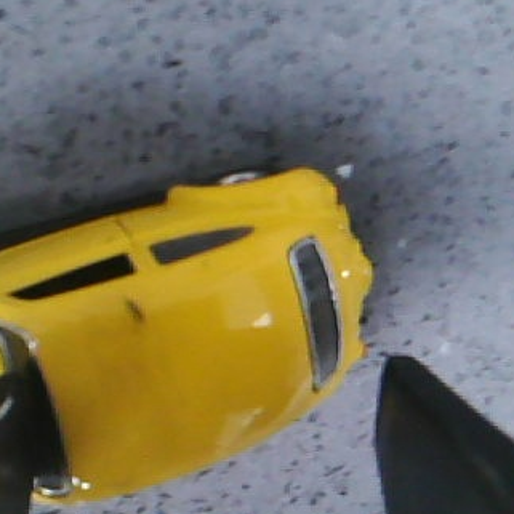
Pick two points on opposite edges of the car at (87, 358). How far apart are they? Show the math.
Actual size ≈ 4.1 cm
Endpoints: (56, 230), (121, 493)
Apparent size = √((121 - 56)² + (493 - 230)²) = 271 px
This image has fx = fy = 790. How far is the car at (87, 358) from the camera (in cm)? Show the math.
Distance = focal length · actual size / apparent size = 790 · 4.1 / 271 = 12.0 cm
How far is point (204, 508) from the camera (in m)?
0.168
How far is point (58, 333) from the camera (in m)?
0.113
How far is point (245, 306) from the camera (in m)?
0.120
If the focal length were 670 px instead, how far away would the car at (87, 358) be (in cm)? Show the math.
Distance = focal length · actual size / apparent size = 670 · 4.1 / 271 = 10.1 cm
